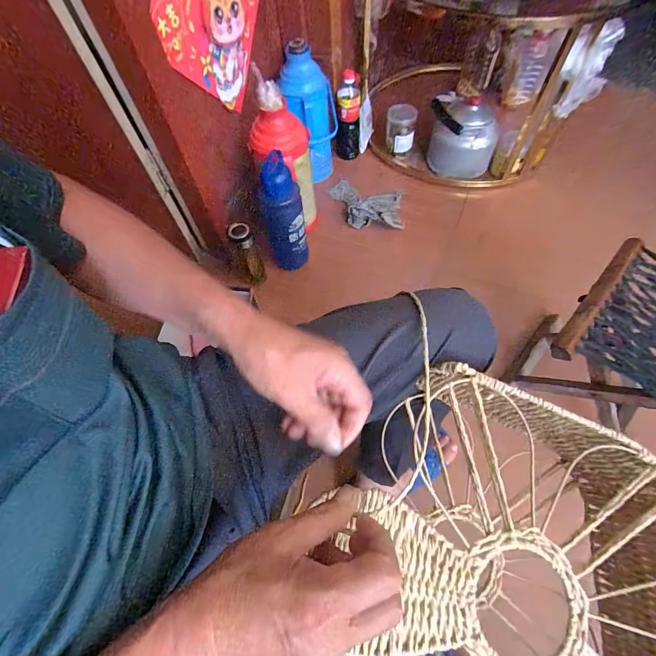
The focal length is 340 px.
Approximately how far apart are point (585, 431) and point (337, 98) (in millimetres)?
1125

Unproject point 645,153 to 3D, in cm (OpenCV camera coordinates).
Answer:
(85.2, -46.8, 90.3)

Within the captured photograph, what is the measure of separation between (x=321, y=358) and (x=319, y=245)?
35.59 inches

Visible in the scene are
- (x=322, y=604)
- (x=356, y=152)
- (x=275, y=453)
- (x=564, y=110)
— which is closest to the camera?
(x=322, y=604)

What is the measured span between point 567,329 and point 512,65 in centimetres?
120.9

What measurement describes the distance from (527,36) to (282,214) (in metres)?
1.082

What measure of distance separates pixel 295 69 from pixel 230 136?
31.1 centimetres

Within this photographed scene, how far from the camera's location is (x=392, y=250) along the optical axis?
1077mm

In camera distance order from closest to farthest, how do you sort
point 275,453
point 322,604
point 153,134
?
1. point 322,604
2. point 275,453
3. point 153,134

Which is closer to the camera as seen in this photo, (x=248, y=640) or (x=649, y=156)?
(x=248, y=640)

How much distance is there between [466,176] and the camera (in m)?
1.132

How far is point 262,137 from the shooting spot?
0.838 m

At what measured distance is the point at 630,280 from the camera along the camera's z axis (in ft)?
1.898

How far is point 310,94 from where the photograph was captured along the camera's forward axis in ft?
3.144

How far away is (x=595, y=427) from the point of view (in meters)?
0.311

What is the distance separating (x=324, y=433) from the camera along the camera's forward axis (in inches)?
11.32

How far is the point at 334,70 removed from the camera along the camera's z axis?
1.066 m

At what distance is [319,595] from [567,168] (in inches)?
49.76

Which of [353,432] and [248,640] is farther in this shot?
[353,432]

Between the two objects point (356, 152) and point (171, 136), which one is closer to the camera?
point (171, 136)

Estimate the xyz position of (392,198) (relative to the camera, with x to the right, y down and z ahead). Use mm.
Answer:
(211, -421, 1098)

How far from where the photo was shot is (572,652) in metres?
0.254

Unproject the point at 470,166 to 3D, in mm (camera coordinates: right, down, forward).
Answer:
(466, -528, 1108)
